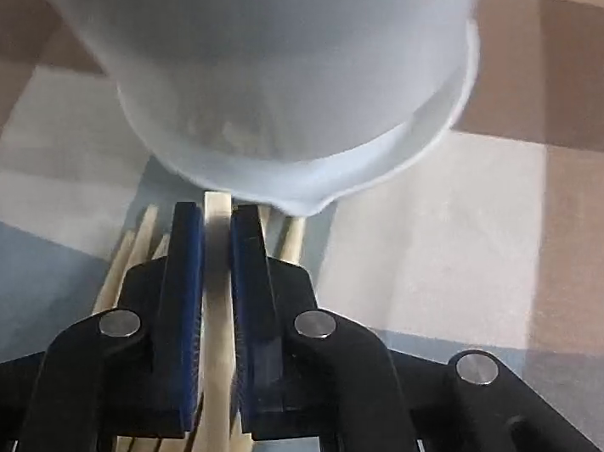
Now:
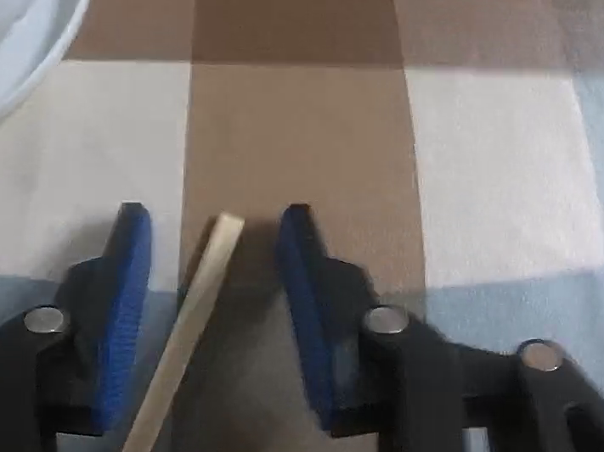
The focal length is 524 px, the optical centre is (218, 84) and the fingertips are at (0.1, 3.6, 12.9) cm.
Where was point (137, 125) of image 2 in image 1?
[499, 198]
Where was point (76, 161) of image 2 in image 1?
[446, 226]
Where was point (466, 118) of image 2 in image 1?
out of view
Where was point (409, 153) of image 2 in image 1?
out of view
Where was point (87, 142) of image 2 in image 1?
[456, 209]
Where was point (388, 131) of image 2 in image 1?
out of view
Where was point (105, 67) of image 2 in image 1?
[468, 139]
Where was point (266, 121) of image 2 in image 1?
[601, 205]
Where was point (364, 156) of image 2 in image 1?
out of view
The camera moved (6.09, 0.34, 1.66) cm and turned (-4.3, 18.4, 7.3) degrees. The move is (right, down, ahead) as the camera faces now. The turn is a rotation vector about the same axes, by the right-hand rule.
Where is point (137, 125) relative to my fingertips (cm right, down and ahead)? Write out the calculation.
Same point in image 1: (499, 198)
Lens distortion: too large to triangulate
Estimated depth ≈ 14.1 cm
Right of the camera = (x − centre x) × depth / focal length = (137 − 218) × 14.1 / 524 = -2.2 cm
Down from the camera = (y − centre y) × depth / focal length = (125 − 84) × 14.1 / 524 = 1.1 cm
Offset = (right, down, depth) − fingertips = (-2.2, 1.1, 14.1) − (0.1, 3.6, 12.9) = (-2.3, -2.5, 1.2) cm
Between the fingers? no
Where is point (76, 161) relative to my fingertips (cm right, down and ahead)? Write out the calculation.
Same point in image 1: (446, 226)
Lens distortion: too large to triangulate
Estimated depth ≈ 13.6 cm
Right of the camera ≈ -3.8 cm
Down from the camera ≈ 2.1 cm
Offset = (right, down, depth) − fingertips = (-3.8, 2.1, 13.6) − (0.1, 3.6, 12.9) = (-3.9, -1.5, 0.7) cm
Between the fingers? maybe
